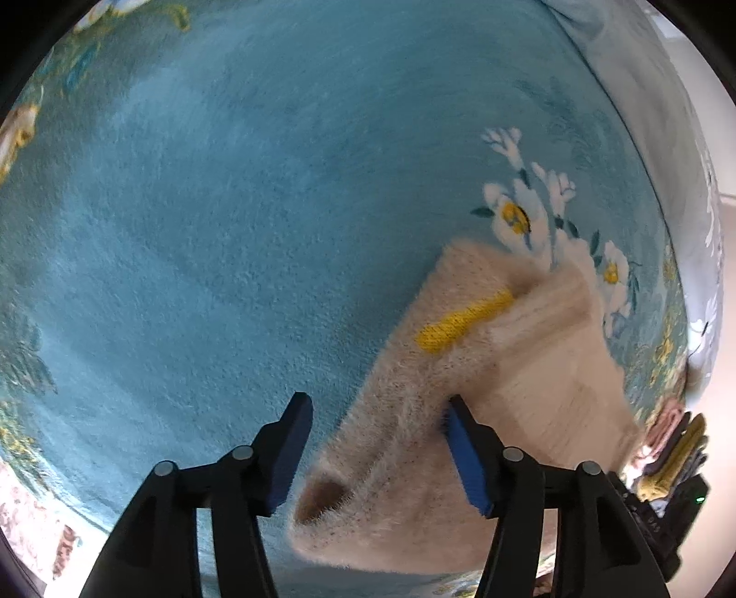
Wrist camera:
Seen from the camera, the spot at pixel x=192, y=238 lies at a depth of 0.105 metres.
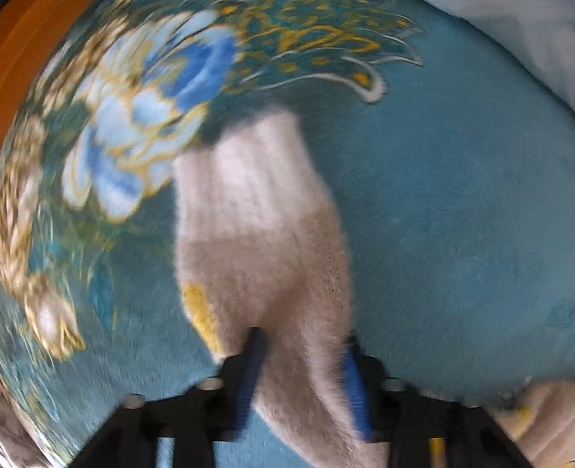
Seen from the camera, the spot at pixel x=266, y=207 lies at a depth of 0.134 metres.
